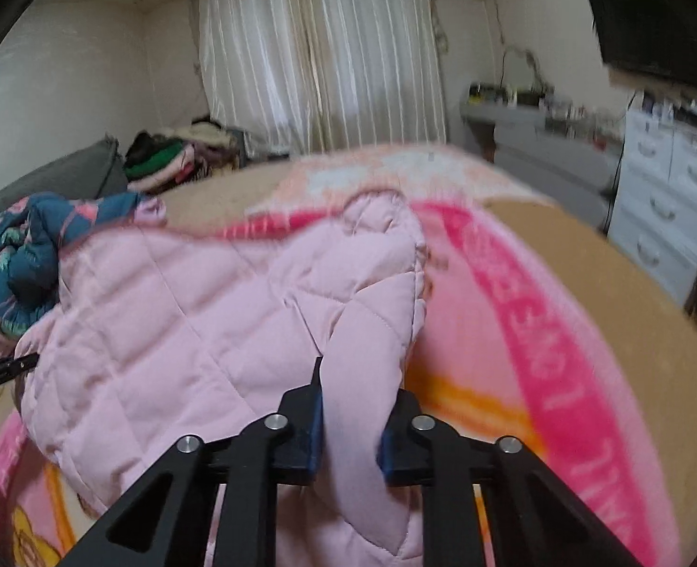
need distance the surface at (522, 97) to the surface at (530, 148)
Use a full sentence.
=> Going straight from the surface at (522, 97) to the surface at (530, 148) covers 65.5cm.
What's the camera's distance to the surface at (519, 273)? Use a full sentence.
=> Looking through the camera, the surface at (519, 273) is about 33.4cm away.
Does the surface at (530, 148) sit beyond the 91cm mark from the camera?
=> yes
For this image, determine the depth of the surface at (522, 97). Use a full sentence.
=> Measured from the camera, the surface at (522, 97) is 154.4cm away.
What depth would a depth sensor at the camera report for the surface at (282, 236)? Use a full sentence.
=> Seen from the camera, the surface at (282, 236) lies at a depth of 52.4cm.
